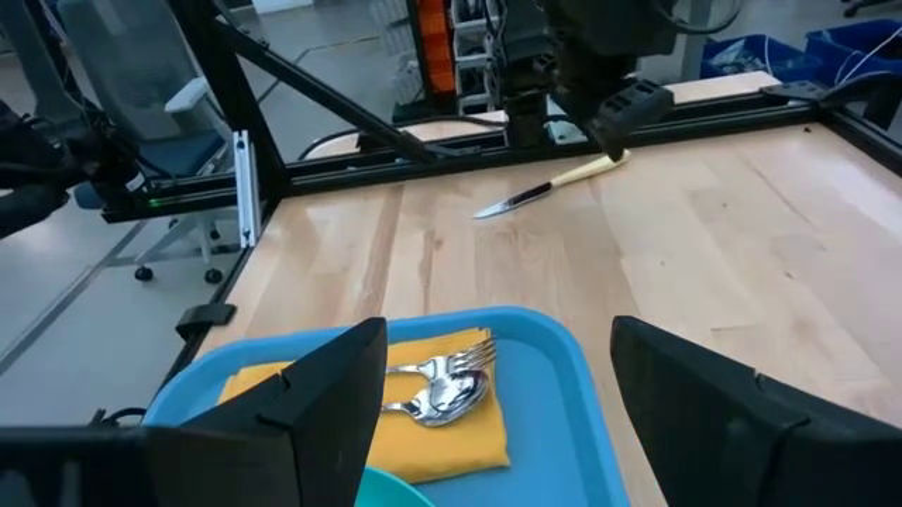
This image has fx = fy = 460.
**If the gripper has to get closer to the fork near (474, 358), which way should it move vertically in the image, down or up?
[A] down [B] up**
A

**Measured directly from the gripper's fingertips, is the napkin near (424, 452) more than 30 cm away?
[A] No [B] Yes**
A

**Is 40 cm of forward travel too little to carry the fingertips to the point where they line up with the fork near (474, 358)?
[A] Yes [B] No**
B

